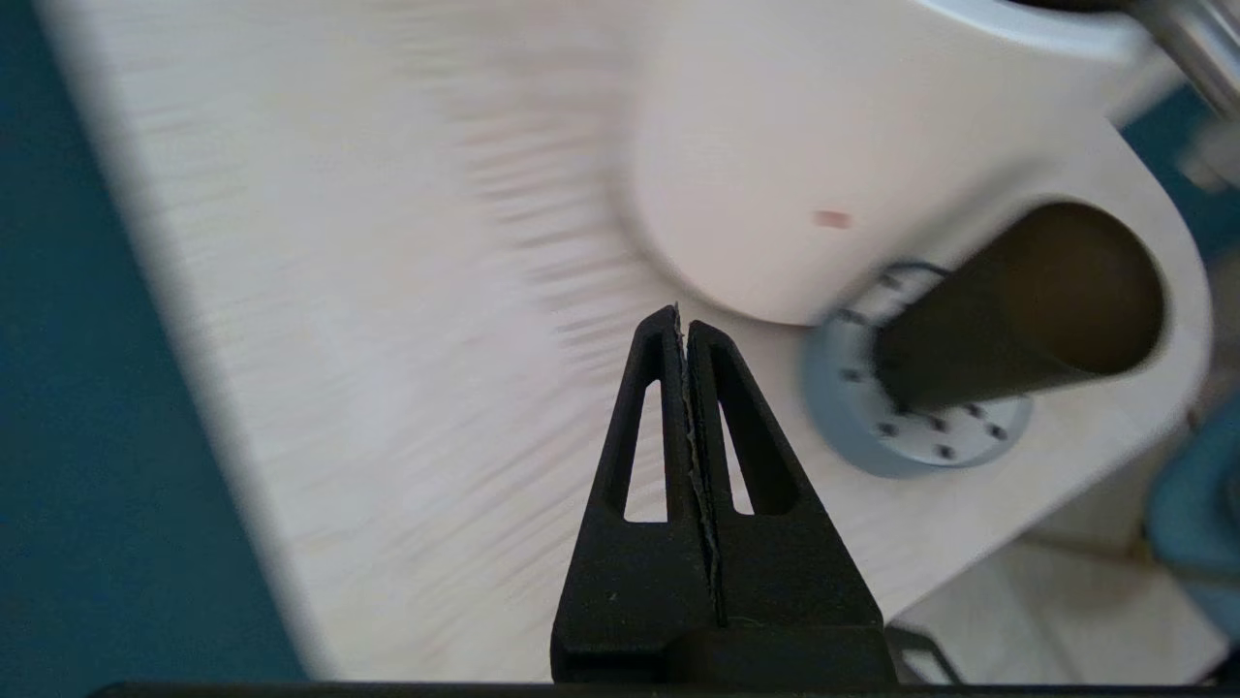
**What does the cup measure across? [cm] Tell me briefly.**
The true width of the cup is 6.9 centimeters.

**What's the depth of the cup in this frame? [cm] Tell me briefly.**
In this image, the depth of the cup is roughly 25.8 centimeters.

